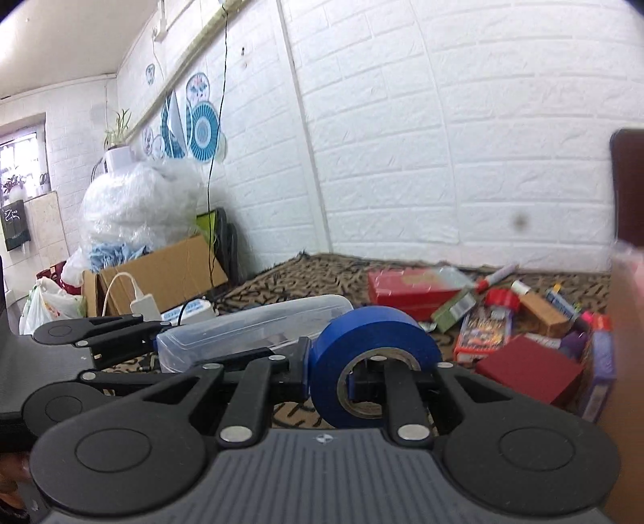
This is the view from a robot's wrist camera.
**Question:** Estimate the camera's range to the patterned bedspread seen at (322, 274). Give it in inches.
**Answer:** 21.6 inches

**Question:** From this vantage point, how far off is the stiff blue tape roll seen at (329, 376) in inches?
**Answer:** 3.8 inches

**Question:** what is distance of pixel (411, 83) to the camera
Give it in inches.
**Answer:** 16.6 inches

